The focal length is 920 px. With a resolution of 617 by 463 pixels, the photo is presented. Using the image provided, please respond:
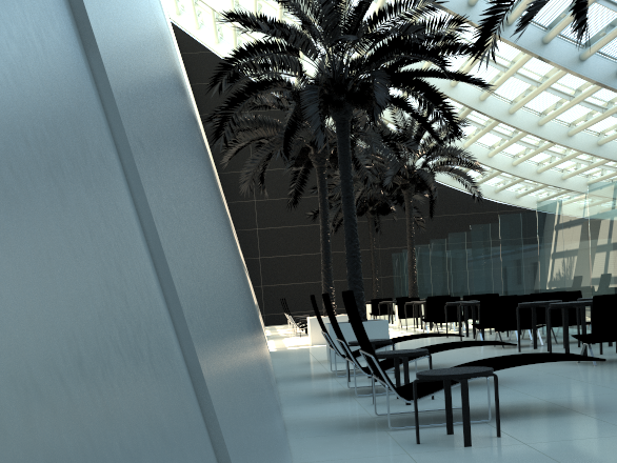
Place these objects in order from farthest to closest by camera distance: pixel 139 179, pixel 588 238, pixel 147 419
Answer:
pixel 588 238 → pixel 139 179 → pixel 147 419

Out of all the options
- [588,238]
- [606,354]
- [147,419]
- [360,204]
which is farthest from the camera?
[360,204]

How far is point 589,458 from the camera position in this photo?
553 centimetres

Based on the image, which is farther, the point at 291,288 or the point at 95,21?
the point at 291,288

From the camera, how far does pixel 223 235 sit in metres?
7.30

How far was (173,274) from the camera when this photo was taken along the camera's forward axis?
4.74 feet

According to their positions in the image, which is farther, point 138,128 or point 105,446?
point 138,128

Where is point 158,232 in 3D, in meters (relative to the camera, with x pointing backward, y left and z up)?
(-1.43, 0.23, 0.00)

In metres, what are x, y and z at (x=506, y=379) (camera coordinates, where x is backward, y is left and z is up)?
(-10.55, -2.31, -1.70)

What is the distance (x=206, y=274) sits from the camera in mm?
2541

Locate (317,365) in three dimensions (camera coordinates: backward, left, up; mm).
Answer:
(-14903, -145, -2178)

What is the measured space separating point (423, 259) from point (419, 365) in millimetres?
19329

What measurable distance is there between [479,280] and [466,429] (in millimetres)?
18039

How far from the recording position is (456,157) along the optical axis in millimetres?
28481

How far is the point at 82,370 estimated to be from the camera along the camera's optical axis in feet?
2.15

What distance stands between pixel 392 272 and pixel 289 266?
4.54 m

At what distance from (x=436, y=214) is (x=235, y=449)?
1570 inches

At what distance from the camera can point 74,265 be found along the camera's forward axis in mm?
761

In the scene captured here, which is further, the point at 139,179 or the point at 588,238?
the point at 588,238

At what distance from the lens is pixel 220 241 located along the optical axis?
5491 mm

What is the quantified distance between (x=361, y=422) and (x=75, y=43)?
22.5ft

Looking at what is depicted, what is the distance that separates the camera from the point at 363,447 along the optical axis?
21.4 ft

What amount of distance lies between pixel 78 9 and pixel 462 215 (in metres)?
40.2
